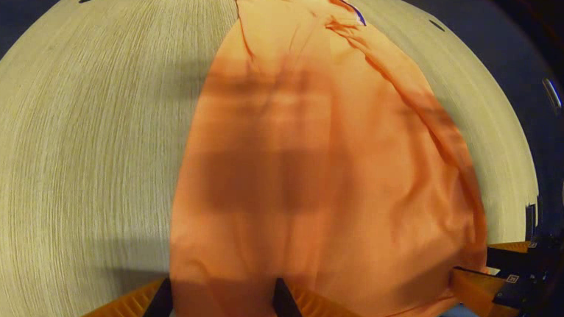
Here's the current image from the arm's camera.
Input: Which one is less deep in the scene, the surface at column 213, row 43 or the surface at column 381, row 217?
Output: The surface at column 381, row 217
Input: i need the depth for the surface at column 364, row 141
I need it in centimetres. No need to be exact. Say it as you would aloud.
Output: Twenty centimetres
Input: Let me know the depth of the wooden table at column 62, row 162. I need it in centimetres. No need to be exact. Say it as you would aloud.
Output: Thirteen centimetres
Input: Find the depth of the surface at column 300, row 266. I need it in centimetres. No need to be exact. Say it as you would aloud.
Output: Fifteen centimetres
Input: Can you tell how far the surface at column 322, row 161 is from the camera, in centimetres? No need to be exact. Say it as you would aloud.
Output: Eighteen centimetres
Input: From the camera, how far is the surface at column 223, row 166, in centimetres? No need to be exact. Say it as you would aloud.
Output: Seventeen centimetres
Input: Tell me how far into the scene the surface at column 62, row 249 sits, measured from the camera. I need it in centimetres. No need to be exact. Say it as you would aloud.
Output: Eleven centimetres
